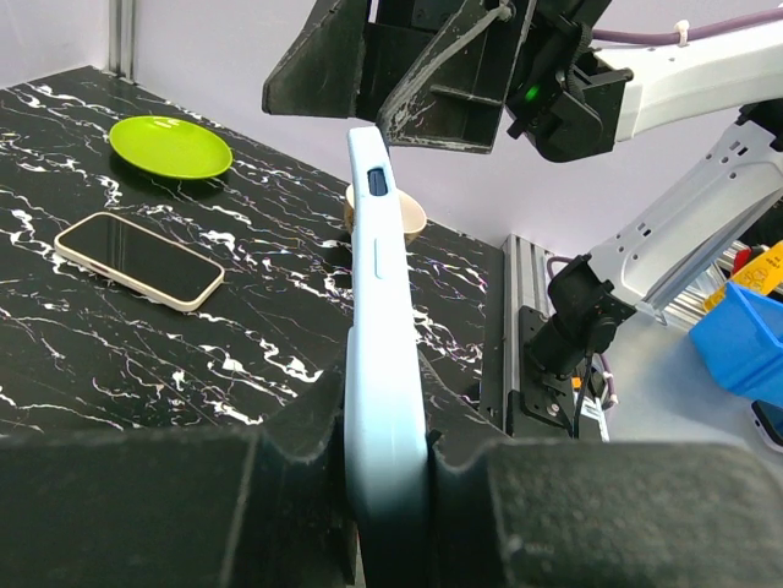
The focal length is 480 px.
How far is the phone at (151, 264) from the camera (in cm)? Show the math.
Physical span ~ 15.7 cm
Endpoints: (70, 227), (211, 292)
Apparent span = sqrt((211 - 70)**2 + (292 - 227)**2) = 155 px
Depth = focal length * physical span / apparent span = 480 * 15.7 / 155 = 48.6 cm
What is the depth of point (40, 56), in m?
0.658
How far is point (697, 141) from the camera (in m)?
0.733
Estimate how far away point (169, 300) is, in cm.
46.1
